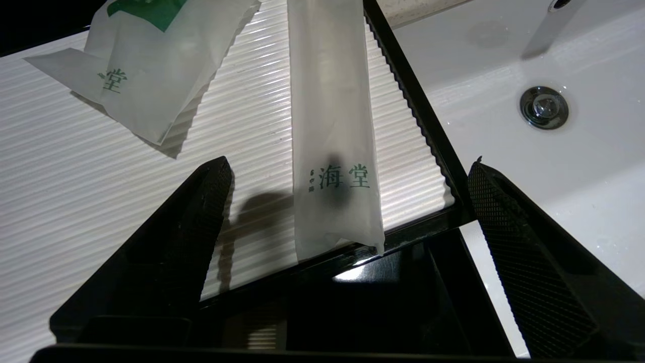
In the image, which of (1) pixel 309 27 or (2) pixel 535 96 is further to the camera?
(2) pixel 535 96

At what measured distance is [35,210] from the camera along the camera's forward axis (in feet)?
0.460

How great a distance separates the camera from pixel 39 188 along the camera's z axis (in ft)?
0.469

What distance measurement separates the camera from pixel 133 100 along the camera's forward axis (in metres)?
0.124

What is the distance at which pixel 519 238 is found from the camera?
0.341 ft

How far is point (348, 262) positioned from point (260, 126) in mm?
76

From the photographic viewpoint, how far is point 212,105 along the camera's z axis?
159 millimetres

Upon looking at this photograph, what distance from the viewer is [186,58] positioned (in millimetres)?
138

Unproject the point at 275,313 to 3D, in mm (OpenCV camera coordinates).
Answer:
(-26, 69, 176)

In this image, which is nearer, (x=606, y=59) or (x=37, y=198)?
(x=37, y=198)

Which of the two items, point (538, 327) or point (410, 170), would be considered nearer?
point (538, 327)

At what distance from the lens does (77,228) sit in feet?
0.456

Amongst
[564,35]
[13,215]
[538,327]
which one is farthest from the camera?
[564,35]

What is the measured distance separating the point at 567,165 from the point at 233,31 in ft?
1.238

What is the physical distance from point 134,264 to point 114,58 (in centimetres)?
8.6

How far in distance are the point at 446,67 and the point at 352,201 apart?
30.8cm

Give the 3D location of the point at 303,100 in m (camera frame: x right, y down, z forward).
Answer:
(-0.009, -0.040, 0.152)

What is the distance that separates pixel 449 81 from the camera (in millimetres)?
371

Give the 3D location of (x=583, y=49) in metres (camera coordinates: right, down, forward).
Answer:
(0.311, -0.164, 0.386)

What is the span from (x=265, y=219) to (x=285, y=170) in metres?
0.025

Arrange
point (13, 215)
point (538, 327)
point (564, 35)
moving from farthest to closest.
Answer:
point (564, 35), point (13, 215), point (538, 327)

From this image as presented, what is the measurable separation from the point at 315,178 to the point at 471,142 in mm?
289

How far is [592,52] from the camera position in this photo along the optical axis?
39.0 centimetres
